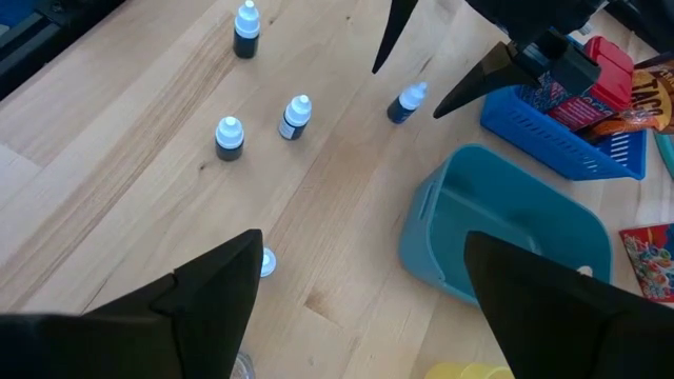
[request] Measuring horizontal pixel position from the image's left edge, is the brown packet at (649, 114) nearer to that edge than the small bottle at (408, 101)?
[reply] no
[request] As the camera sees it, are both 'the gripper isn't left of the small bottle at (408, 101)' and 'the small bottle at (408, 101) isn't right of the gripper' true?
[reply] no
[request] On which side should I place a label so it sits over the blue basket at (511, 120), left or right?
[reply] right
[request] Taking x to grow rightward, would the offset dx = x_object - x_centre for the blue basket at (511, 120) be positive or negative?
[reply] positive
